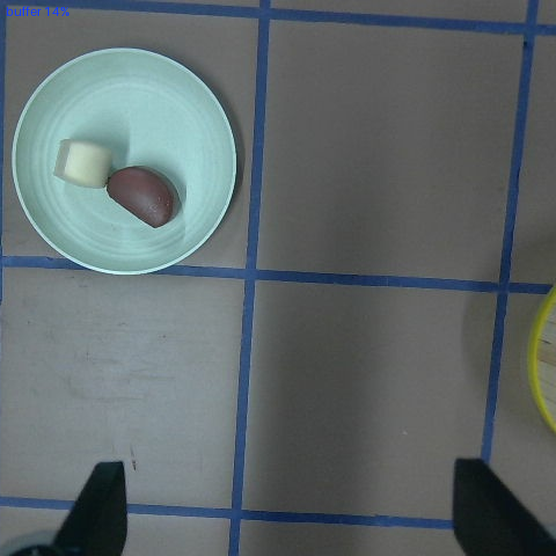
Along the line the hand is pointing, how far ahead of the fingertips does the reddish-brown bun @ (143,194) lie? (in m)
0.32
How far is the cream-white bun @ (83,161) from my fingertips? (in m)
0.36
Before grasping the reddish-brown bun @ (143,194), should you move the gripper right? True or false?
False
